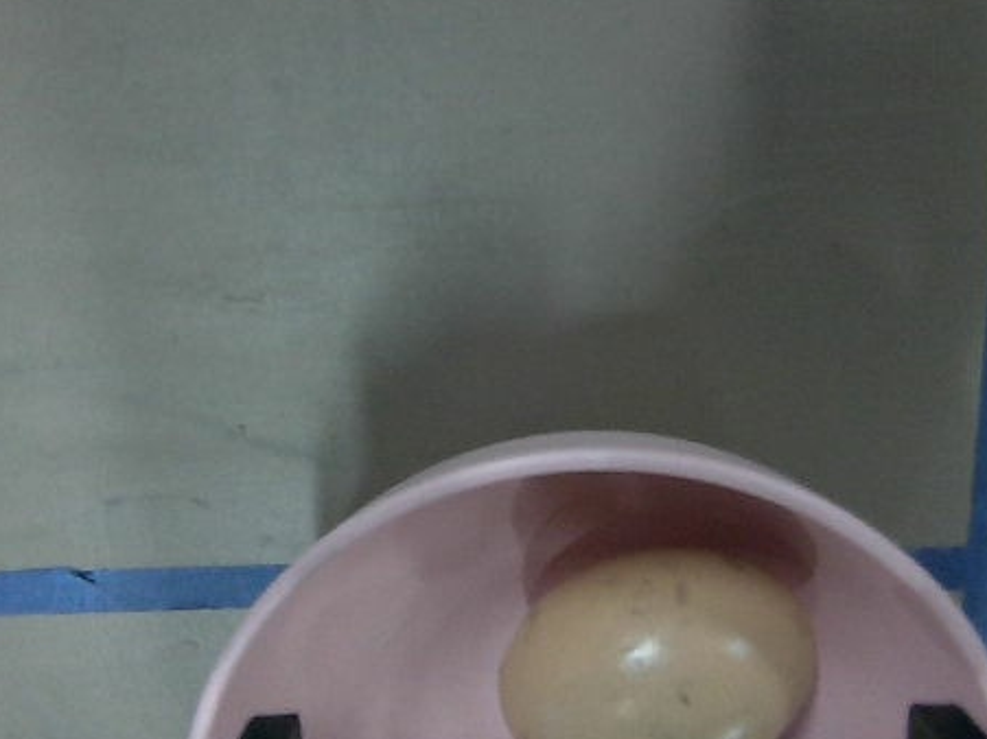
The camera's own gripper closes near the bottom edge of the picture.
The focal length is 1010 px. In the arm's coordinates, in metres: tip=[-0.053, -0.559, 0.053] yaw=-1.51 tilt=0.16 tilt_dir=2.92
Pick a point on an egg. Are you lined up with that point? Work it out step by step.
Egg: pixel (655, 670)
Going straight down, the gripper lands at: (592, 656)
Error right in the image ≈ 0.011 m
Error up in the image ≈ -0.002 m
Image right, in the arm's axes = (cos(yaw), sin(yaw)) = (cos(-1.51), sin(-1.51)) = (0.061, -0.998)
Image up, in the arm's axes = (-sin(yaw), cos(yaw)) = (0.998, 0.061)
Move = error right × image right + error up × image up = 0.011 × (0.061, -0.998) + (-0.002) × (0.998, 0.061) = (-0.001, -0.011) m
Target = tip + move = (-0.053, -0.559) + (-0.001, -0.011) = (-0.054, -0.570) m
Distance to move = √((-0.001)² + (-0.011)²) = 0.011 m
Lined up (within 0.02 m)? 0.011 < 0.02, so yes
